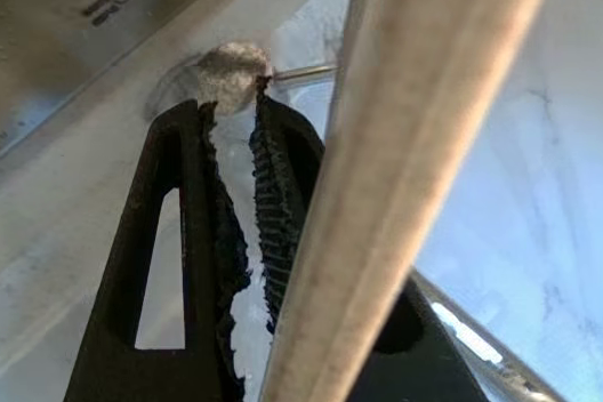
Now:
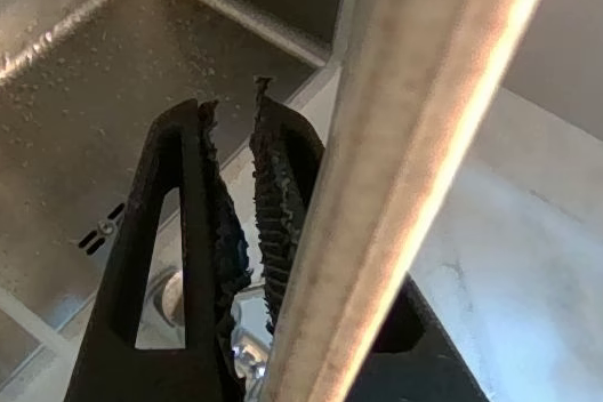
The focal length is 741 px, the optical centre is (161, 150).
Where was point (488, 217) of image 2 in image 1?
[584, 40]
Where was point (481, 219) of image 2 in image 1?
[576, 42]
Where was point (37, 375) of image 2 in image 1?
[22, 166]
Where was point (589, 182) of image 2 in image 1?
out of view
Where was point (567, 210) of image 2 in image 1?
out of view
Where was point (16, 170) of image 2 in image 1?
out of view
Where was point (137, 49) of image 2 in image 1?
out of view
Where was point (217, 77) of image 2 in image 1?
out of view
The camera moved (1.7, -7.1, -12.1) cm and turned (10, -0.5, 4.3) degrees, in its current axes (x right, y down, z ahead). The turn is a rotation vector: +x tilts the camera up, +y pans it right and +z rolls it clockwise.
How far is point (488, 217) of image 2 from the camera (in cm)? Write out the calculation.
Match in image 1: (584, 40)
Lens distortion: too large to triangulate
Estimated depth ~ 66.7 cm
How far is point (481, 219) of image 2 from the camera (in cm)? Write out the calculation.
Match in image 1: (576, 42)
Lens distortion: too large to triangulate
Estimated depth ~ 66.5 cm
